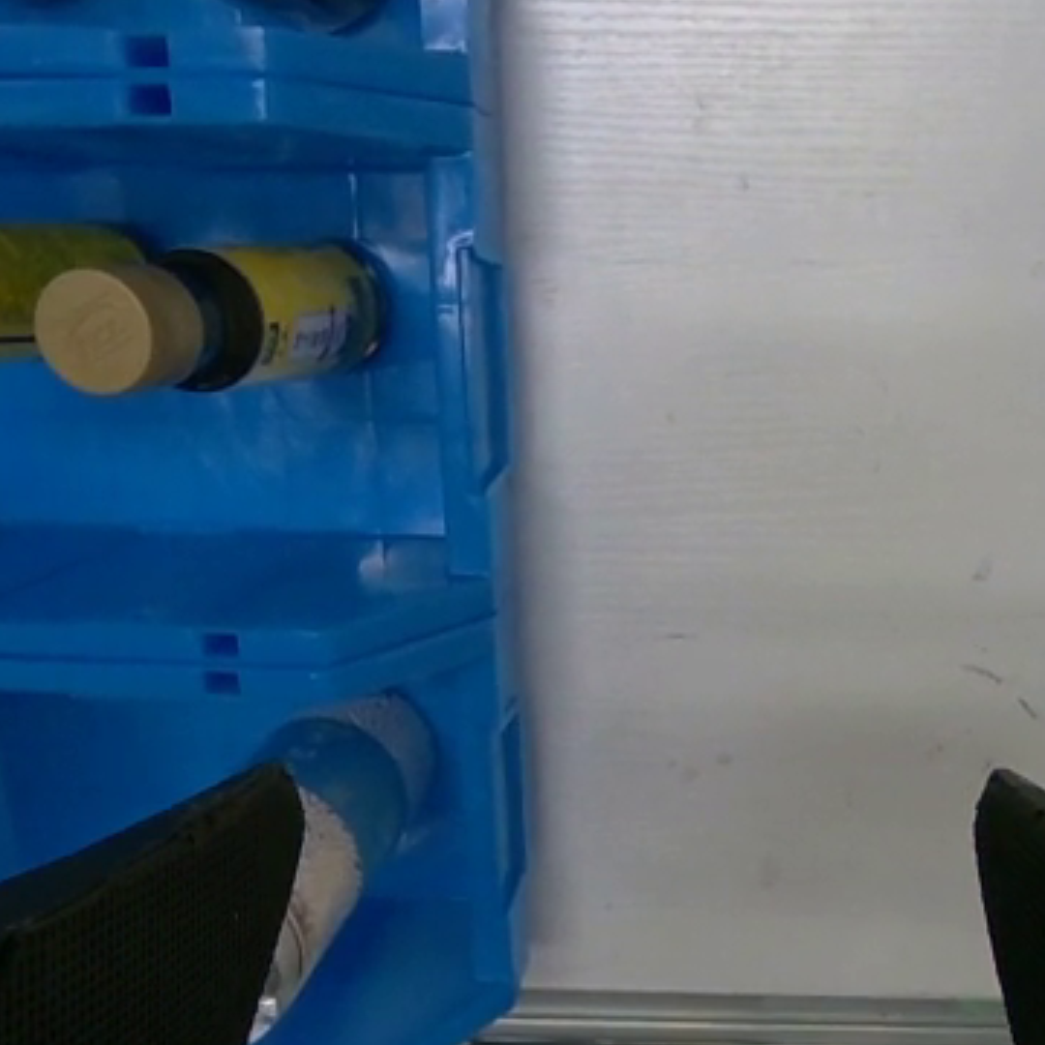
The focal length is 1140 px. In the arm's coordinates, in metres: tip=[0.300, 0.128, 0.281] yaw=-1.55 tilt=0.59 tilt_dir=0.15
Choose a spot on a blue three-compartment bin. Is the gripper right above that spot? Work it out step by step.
Blue three-compartment bin: pixel (47, 605)
Where the gripper would land: (736, 488)
Gap right in the picture ≈ -0.201 m
Gap up in the picture ≈ -0.025 m
Picture right, in the arm's axes = (cos(yaw), sin(yaw)) = (cos(-1.55), sin(-1.55)) = (0.021, -1.000)
Picture up, in the arm's axes = (-sin(yaw), cos(yaw)) = (1.000, 0.021)
Move = gap right × picture right + gap up × picture up = -0.201 × (0.021, -1.000) + (-0.025) × (1.000, 0.021) = (-0.029, 0.200) m
Target = tip + move = (0.300, 0.128) + (-0.029, 0.200) = (0.271, 0.328) m
Length of the move = √((-0.029)² + 0.200²) = 0.202 m
Lined up (within 0.02 m)? 0.202 ≥ 0.02, so no
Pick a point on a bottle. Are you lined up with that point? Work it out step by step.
Bottle: pixel (195, 320)
Where the gripper would land: (736, 488)
Gap right in the picture ≈ -0.123 m
Gap up in the picture ≈ 0.058 m
Picture right, in the arm's axes = (cos(yaw), sin(yaw)) = (cos(-1.55), sin(-1.55)) = (0.021, -1.000)
Picture up, in the arm's axes = (-sin(yaw), cos(yaw)) = (1.000, 0.021)
Move = gap right × picture right + gap up × picture up = -0.123 × (0.021, -1.000) + 0.058 × (1.000, 0.021) = (0.055, 0.124) m
Target = tip + move = (0.300, 0.128) + (0.055, 0.124) = (0.355, 0.252) m
Length of the move = √(0.055² + 0.124²) = 0.136 m
Lined up (within 0.02 m)? 0.136 ≥ 0.02, so no
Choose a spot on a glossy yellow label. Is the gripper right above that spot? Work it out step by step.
Glossy yellow label: pixel (317, 291)
Where the gripper would land: (736, 488)
Gap right in the picture ≈ -0.121 m
Gap up in the picture ≈ 0.066 m
Picture right, in the arm's axes = (cos(yaw), sin(yaw)) = (cos(-1.55), sin(-1.55)) = (0.021, -1.000)
Picture up, in the arm's axes = (-sin(yaw), cos(yaw)) = (1.000, 0.021)
Move = gap right × picture right + gap up × picture up = -0.121 × (0.021, -1.000) + 0.066 × (1.000, 0.021) = (0.063, 0.122) m
Target = tip + move = (0.300, 0.128) + (0.063, 0.122) = (0.363, 0.250) m
Length of the move = √(0.063² + 0.122²) = 0.137 m
Lined up (within 0.02 m)? 0.137 ≥ 0.02, so no
